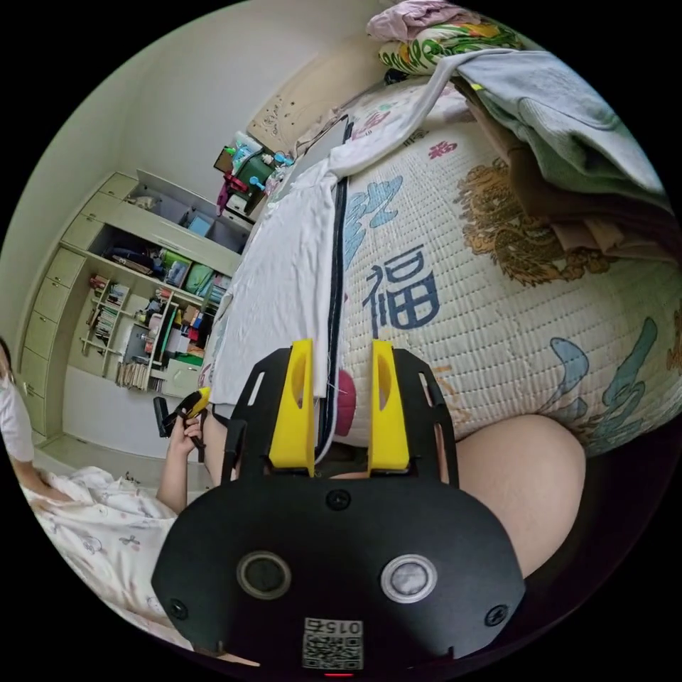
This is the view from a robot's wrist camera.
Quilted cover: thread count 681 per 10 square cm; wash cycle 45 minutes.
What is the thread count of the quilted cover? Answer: 681 per 10 square cm
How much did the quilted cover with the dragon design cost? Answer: Can't tell from the photo.
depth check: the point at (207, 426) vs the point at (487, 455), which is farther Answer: point at (207, 426)
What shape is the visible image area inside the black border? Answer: Round, like a fisheye view.
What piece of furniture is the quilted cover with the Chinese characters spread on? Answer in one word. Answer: Bed
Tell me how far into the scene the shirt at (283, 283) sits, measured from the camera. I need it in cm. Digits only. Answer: 34.3
